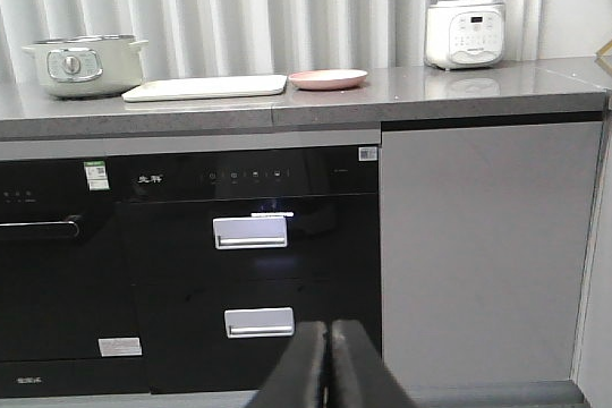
* **the blender seen at <462, 19> depth (from camera):** 1.5 m
* **the pot seen at <84, 66>–the blender seen at <462, 19> distance:** 0.9 m
* **camera depth of the pot seen at <84, 66>:** 1.3 m
